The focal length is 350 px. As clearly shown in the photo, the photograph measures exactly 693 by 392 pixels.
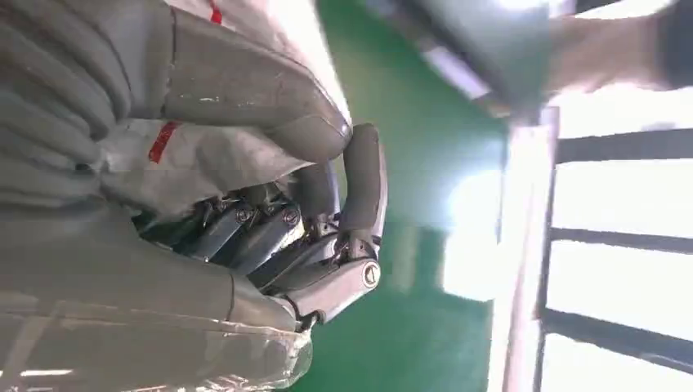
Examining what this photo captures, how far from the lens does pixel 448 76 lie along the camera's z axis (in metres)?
0.483
